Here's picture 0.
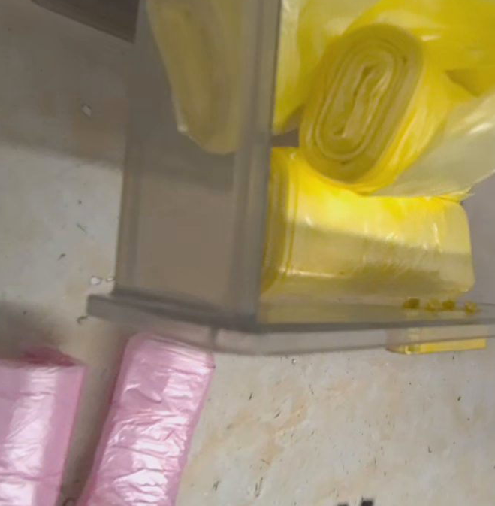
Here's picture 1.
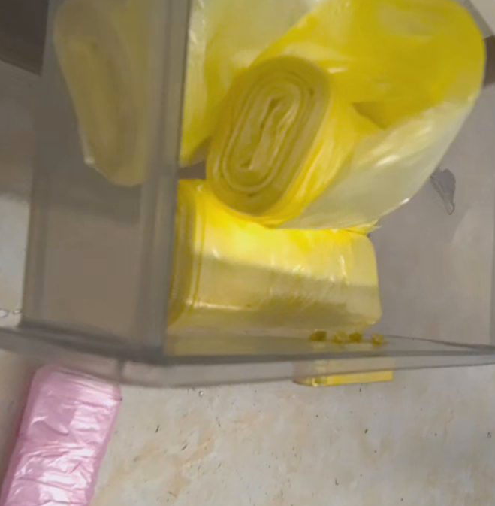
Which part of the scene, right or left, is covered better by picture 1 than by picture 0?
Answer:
right
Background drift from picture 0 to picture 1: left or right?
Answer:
left
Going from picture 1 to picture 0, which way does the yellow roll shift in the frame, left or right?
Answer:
right
